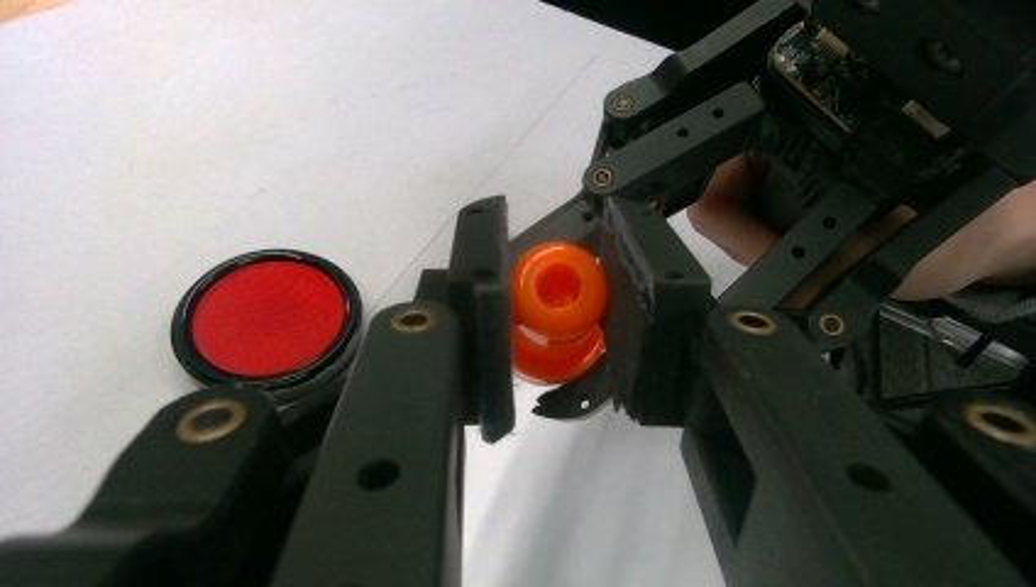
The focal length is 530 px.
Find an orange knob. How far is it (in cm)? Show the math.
Pixel: (558, 287)
Edges: (559, 243), (559, 382)
Size in pixels = 382 − 243 = 139 px
Physical size ≈ 2.9 cm
Depth = focal length × physical size / size in pixels = 530 × 2.9 / 139 = 11.1 cm
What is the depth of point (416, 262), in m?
0.251
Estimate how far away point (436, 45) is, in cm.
38.4
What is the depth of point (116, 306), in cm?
20.8
